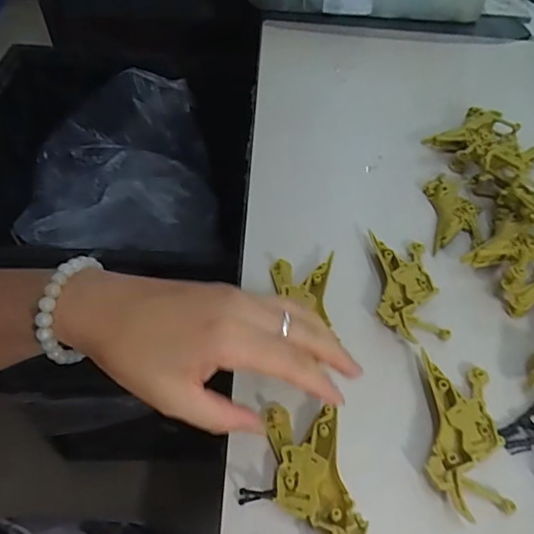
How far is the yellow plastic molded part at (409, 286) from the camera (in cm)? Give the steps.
Endpoints: (372, 231), (406, 339)
Real span ≈ 8.8 cm
Apparent span = √((406 - 372)² + (339 - 231)²) = 113 px
Focal length ≈ 490 px
Distance from the camera = focal length · real span / apparent span = 490 · 8.8 / 113 = 38.2 cm
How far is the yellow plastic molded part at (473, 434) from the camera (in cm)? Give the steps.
Endpoints: (436, 365), (465, 519)
Real span ≈ 9.9 cm
Apparent span = √((465 - 436)² + (519 - 365)²) = 157 px
Distance from the camera = focal length · real span / apparent span = 490 · 9.9 / 157 = 30.9 cm
